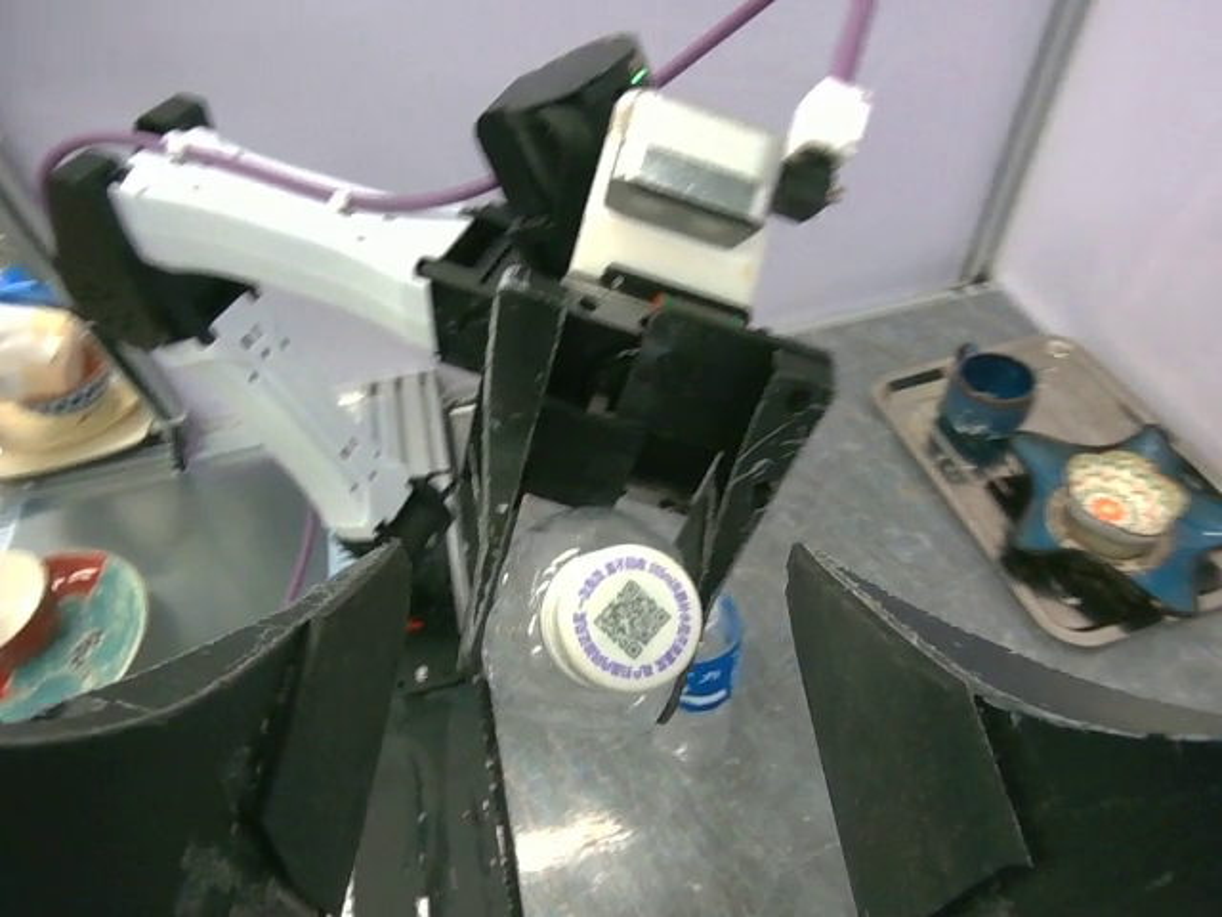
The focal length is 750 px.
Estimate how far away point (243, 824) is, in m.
0.081
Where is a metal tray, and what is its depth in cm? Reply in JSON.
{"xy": [1083, 405], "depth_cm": 79.7}
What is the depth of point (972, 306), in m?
0.923
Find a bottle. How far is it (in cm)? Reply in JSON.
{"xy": [592, 635], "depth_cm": 14.8}
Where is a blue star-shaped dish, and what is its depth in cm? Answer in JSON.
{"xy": [1045, 457], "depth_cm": 71.3}
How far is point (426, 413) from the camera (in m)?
0.866
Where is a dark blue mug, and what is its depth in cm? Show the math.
Position in the image: (990, 386)
Opposite edges: (974, 440), (1001, 354)
Span in pixels = √((1001 - 974)² + (440 - 354)²) = 90 px
Real span ≈ 9.5 cm
Distance from the camera = focal length × real span / span in pixels = 750 × 9.5 / 90 = 79.2 cm
